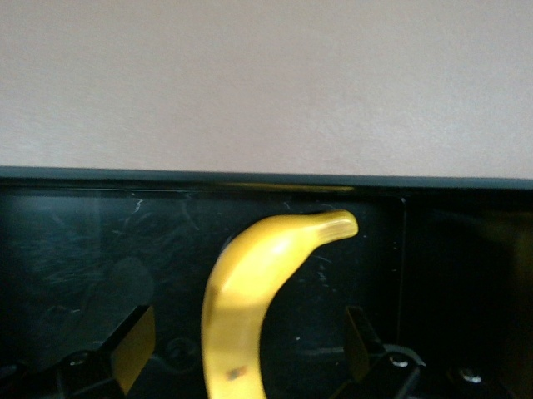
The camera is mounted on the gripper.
The distance separating the banana at pixel 260,259 from the fingertips is 3.4 cm.
